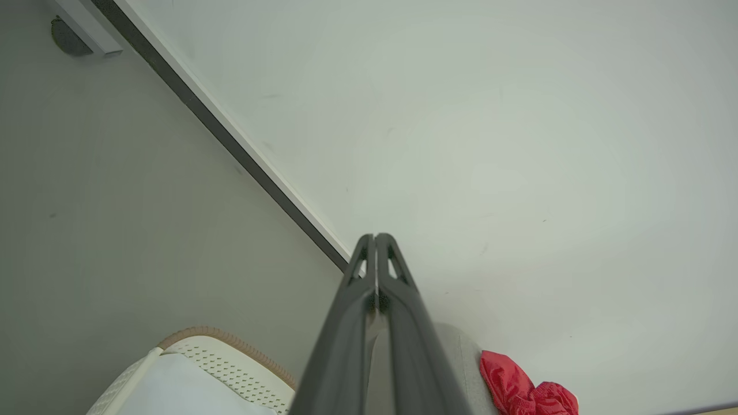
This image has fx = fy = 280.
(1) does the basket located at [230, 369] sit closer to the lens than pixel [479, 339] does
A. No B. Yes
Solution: B
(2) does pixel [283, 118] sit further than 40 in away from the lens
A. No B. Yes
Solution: A
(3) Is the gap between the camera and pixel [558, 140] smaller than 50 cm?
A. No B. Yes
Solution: A
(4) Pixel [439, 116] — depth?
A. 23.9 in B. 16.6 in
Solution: A
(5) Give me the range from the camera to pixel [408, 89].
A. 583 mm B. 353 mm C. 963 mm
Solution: A
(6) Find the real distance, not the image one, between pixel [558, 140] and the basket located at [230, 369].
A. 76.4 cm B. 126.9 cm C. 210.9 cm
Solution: A
